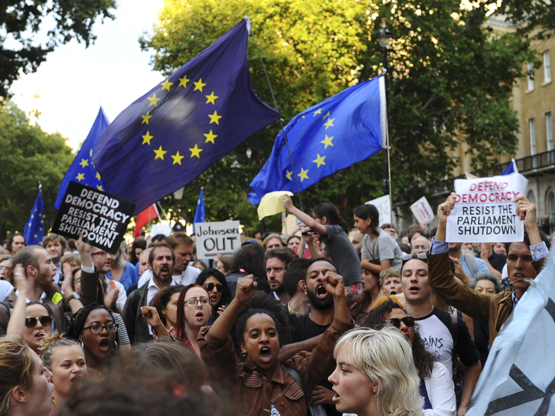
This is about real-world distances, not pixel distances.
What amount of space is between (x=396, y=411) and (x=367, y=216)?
465 cm

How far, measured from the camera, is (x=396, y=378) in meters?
3.21

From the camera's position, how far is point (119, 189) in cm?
762

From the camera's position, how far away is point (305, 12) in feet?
91.2

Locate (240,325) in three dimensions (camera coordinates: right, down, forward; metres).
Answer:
(-0.24, 0.77, 4.28)

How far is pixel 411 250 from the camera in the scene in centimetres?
893

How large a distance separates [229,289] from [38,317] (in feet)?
5.63

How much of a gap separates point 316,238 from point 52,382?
394 cm

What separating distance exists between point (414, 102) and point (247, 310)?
88.1 ft

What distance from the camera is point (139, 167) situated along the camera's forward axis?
7.71 metres

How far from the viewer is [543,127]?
4372cm

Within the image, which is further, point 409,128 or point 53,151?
point 53,151

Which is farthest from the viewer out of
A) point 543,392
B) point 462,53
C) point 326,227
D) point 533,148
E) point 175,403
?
point 533,148

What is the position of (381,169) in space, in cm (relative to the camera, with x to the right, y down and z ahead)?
(456, -170, 2878)

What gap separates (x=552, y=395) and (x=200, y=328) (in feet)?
9.23

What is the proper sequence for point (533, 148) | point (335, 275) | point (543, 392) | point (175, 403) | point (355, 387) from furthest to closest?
1. point (533, 148)
2. point (335, 275)
3. point (355, 387)
4. point (543, 392)
5. point (175, 403)

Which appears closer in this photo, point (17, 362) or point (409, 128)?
point (17, 362)

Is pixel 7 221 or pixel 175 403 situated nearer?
pixel 175 403

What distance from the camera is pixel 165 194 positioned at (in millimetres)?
7564

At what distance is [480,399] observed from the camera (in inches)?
98.1

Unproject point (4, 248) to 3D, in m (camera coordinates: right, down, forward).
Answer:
(-5.94, 0.88, 14.34)

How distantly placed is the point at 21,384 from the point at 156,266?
3.57m

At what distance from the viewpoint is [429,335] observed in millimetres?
4481
